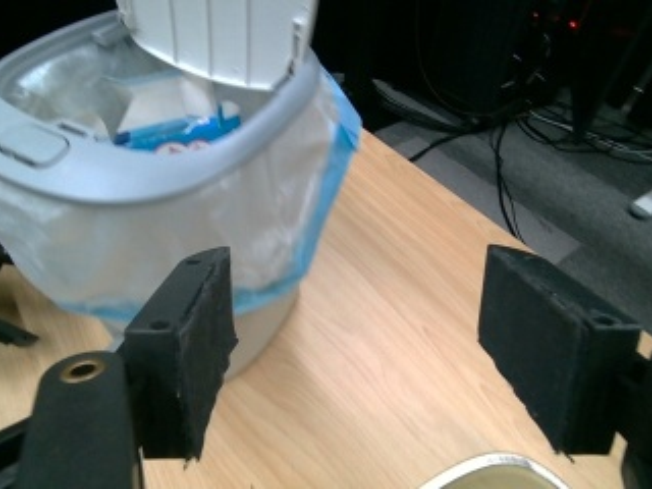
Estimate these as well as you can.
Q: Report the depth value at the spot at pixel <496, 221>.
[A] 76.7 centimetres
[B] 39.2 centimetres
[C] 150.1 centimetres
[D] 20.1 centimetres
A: C
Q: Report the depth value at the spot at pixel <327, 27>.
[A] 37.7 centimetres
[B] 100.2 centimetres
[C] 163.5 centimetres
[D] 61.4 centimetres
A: C
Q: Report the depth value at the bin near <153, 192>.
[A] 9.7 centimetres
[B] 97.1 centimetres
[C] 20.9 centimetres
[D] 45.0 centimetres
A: C
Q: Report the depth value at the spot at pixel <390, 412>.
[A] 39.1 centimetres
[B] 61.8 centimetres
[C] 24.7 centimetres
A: A
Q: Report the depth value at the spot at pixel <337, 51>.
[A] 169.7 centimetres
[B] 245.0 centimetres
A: A
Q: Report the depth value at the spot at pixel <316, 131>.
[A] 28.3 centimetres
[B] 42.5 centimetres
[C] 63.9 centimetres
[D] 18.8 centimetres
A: A
